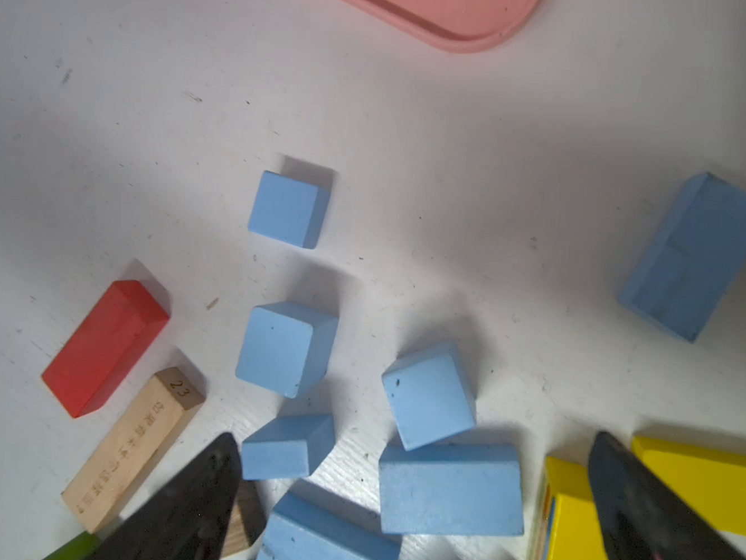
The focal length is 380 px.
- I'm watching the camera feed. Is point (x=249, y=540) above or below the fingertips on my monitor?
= Below.
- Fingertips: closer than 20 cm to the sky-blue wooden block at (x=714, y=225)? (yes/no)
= Yes.
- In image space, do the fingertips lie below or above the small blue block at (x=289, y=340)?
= Below.
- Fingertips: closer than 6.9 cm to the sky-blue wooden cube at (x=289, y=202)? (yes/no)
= No.
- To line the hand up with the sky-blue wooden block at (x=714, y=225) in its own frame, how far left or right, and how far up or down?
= Right: 12.0 cm, up: 2.4 cm.
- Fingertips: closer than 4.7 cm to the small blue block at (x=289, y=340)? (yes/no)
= No.
